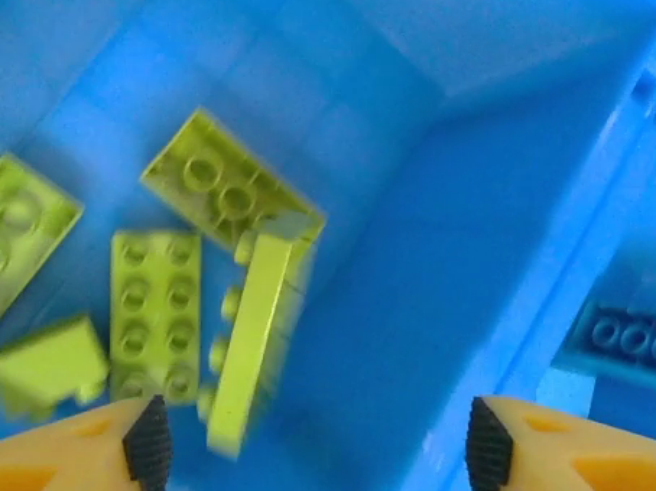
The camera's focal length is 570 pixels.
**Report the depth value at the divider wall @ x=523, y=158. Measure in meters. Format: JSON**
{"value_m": 0.178}

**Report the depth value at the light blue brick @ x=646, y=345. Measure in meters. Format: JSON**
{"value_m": 0.255}

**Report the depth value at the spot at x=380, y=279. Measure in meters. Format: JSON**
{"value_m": 0.205}

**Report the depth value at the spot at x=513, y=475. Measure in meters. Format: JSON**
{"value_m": 0.082}

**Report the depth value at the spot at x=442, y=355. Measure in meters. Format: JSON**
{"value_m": 0.151}

